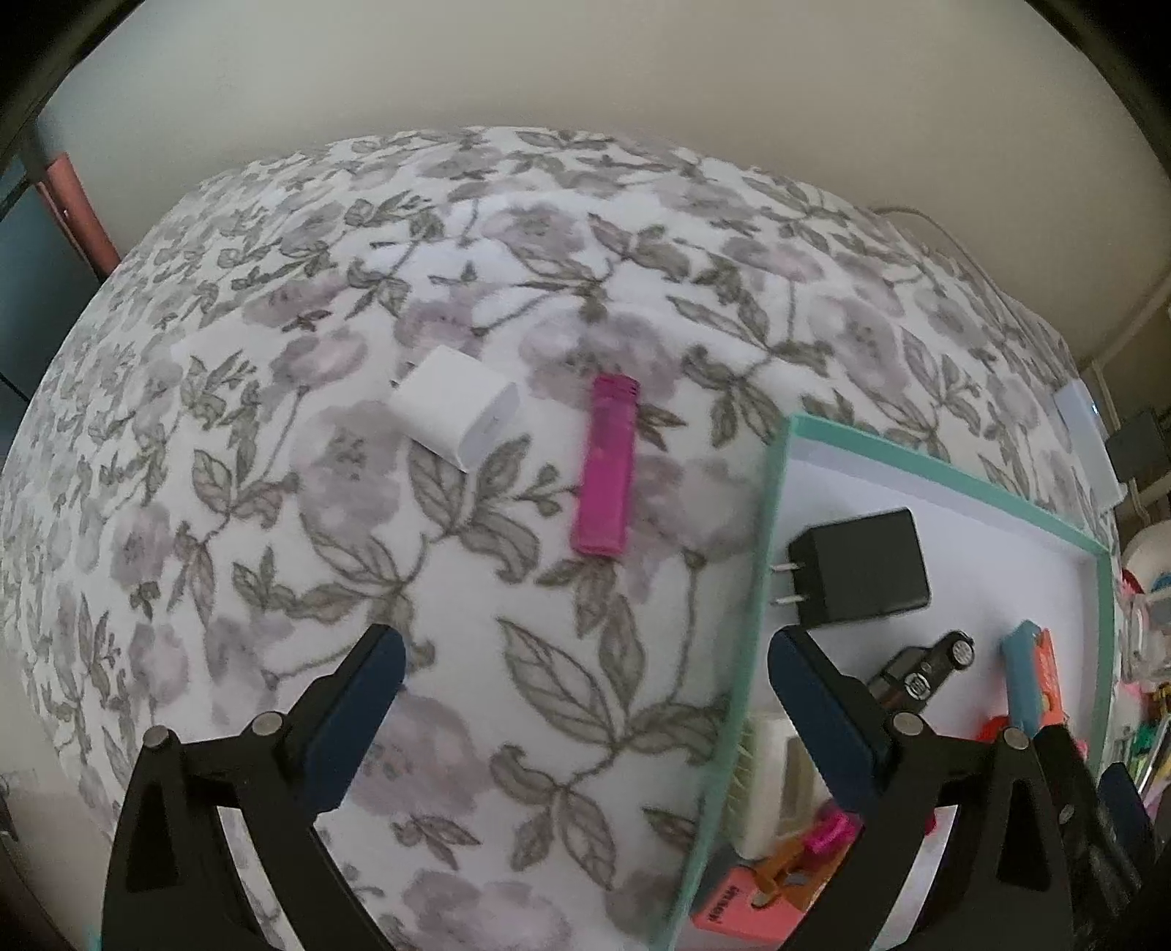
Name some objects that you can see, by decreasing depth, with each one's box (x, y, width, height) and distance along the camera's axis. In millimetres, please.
- pink plastic object: [571, 374, 68, 183], 173 mm
- white power adapter: [388, 345, 132, 128], 171 mm
- black power adapter: [774, 508, 156, 121], 143 mm
- white power adapter: [722, 712, 96, 149], 112 mm

